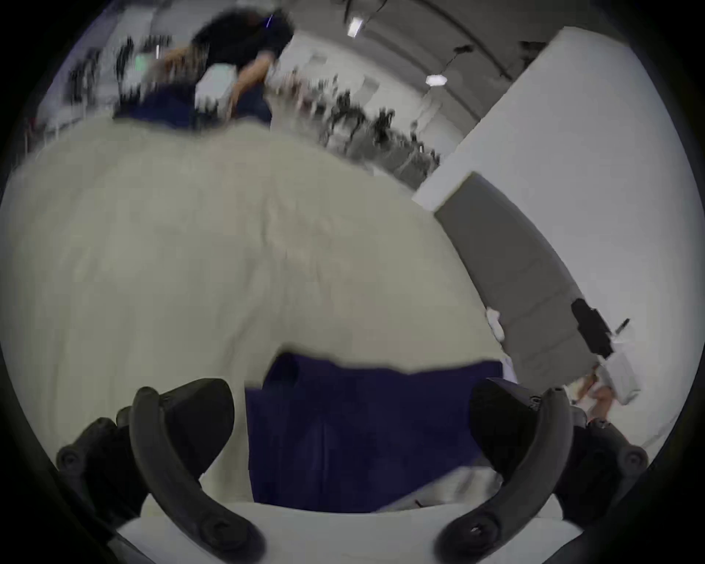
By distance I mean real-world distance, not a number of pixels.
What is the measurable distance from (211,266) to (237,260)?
1.45 inches

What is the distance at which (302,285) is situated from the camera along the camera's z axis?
297 millimetres

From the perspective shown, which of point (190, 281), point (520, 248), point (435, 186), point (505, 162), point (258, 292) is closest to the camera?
point (190, 281)

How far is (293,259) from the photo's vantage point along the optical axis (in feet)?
1.022

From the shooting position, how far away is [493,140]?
36.57 inches

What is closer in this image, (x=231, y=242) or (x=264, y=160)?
(x=231, y=242)

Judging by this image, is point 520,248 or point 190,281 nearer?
point 190,281

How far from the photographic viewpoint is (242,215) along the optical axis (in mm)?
294

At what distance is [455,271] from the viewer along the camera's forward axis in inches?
29.76

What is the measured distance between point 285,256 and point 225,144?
0.375m

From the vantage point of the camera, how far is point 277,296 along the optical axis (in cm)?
26.1

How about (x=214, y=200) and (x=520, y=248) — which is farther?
(x=520, y=248)

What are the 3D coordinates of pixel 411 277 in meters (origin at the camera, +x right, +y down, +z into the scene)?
(0.143, -0.012, 0.502)

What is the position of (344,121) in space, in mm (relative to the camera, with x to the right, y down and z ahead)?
(-111, -2241, 2346)

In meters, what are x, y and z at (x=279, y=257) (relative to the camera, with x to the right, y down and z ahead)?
(-0.109, -0.037, 0.296)

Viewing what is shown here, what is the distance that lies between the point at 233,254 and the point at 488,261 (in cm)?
92.5

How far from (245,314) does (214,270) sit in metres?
0.070

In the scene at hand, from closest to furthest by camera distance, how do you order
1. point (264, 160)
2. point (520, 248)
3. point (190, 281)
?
point (190, 281) < point (264, 160) < point (520, 248)

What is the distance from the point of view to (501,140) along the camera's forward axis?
87.4cm

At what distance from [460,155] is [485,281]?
98.9 centimetres

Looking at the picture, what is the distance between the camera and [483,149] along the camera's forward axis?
998 mm

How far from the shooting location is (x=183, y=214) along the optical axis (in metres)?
0.225

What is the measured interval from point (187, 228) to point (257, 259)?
0.115 meters
